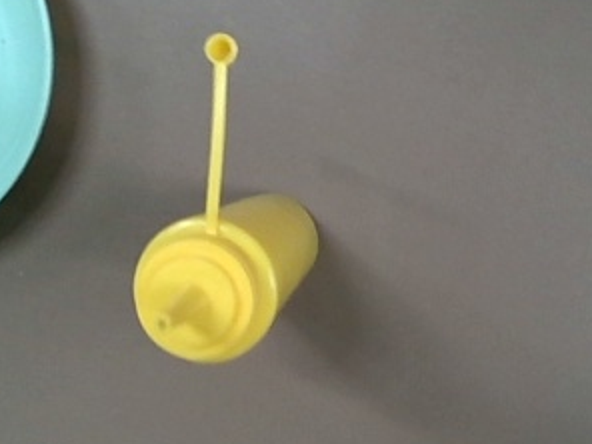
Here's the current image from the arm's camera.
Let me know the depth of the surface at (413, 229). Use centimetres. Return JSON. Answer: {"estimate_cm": 37.6}
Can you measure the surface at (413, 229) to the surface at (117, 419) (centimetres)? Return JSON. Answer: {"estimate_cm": 18.3}
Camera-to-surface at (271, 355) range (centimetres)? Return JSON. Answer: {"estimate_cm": 39.2}
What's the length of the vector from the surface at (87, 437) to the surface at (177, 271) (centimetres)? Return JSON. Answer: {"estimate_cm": 20.3}
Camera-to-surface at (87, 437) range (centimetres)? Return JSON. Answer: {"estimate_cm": 41.2}
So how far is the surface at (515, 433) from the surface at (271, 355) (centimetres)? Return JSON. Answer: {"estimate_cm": 12.5}
